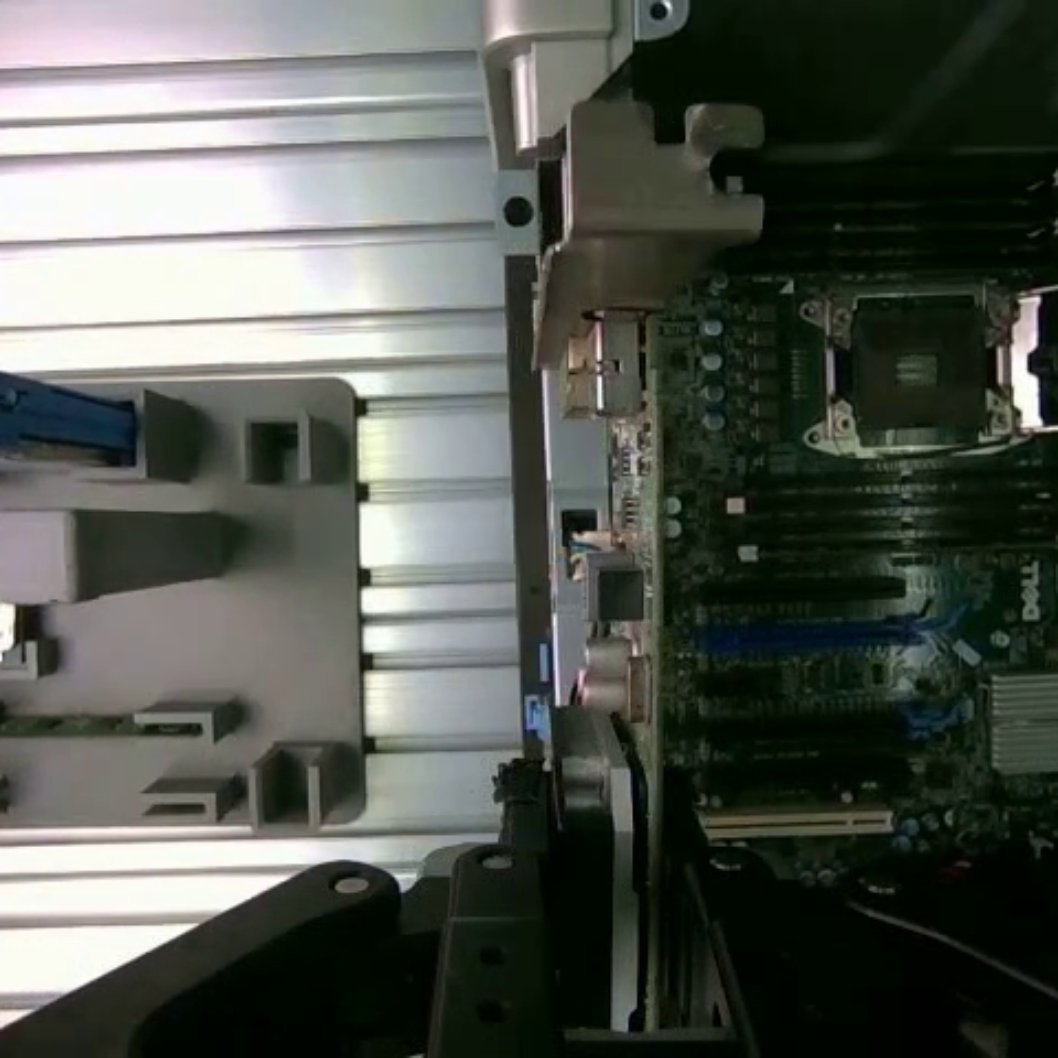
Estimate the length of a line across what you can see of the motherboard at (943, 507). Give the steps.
Real span ≈ 25.8 cm
Edge pixels: (913, 275), (988, 843)
Span in pixels = √((988 − 913)² + (843 − 275)²) = 573 px
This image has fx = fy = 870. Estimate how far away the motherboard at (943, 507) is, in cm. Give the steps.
Distance = focal length × real span ÷ span in pixels = 870 × 25.8 ÷ 573 = 39.2 cm
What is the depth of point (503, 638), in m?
0.406
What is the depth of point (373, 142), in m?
0.398
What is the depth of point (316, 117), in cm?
39.8
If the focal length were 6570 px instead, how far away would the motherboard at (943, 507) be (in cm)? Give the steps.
Distance = focal length × real span ÷ span in pixels = 6570 × 25.8 ÷ 573 = 295.8 cm
